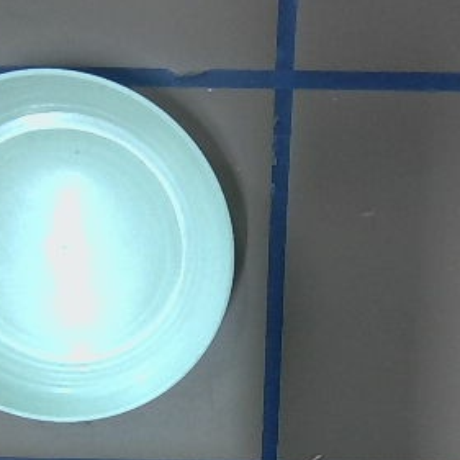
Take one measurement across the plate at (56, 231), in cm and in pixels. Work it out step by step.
Physical size ≈ 19.7 cm
Edge pixels: (55, 71), (55, 419)
Apparent size = 419 - 71 = 348 px
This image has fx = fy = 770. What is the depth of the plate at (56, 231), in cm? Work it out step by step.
Distance from the camera = focal length · physical size / apparent size = 770 · 19.7 / 348 = 43.6 cm
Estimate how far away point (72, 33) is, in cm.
41.4
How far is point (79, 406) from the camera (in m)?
0.45
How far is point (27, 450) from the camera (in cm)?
48.2
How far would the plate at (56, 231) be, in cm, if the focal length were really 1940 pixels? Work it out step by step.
Distance from the camera = focal length · physical size / apparent size = 1940 · 19.7 / 348 = 109.8 cm
